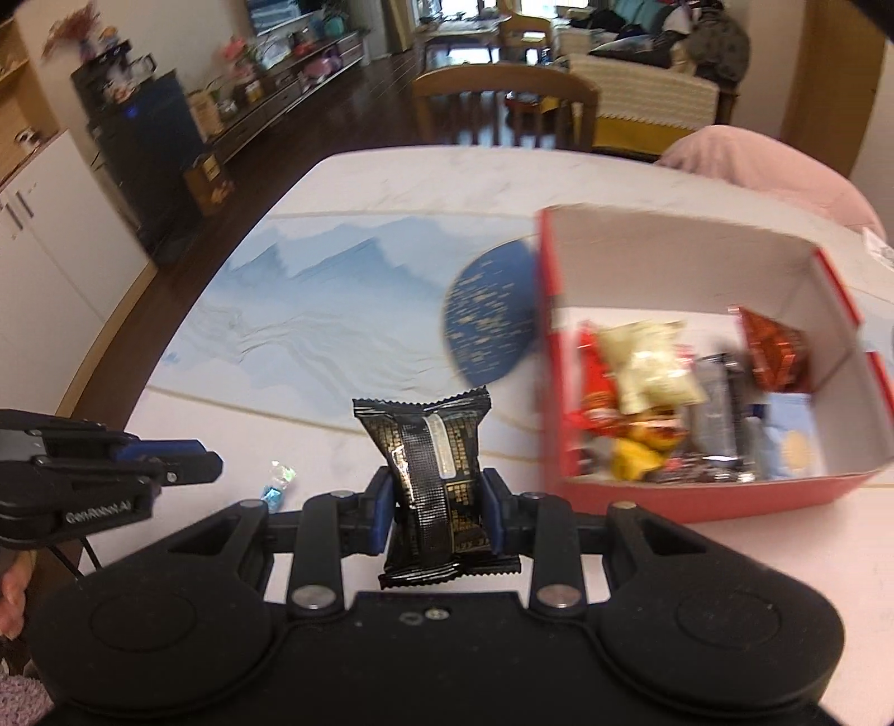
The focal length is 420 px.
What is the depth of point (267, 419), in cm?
34.5
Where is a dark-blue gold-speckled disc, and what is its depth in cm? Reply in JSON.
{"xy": [491, 301], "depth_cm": 38.9}
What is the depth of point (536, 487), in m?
0.288
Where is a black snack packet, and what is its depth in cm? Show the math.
Pixel: (426, 442)
Opposite edges: (424, 403), (451, 579)
Size in the image = sqrt((451 - 424)^2 + (579 - 403)^2) = 178 px
Actual size ≈ 6.2 cm
Depth = focal length * actual size / size in the image = 420 * 6.2 / 178 = 14.6 cm
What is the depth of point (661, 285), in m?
0.333
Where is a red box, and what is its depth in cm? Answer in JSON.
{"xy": [609, 266], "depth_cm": 32.5}
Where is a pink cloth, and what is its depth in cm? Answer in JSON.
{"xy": [749, 159], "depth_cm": 54.6}
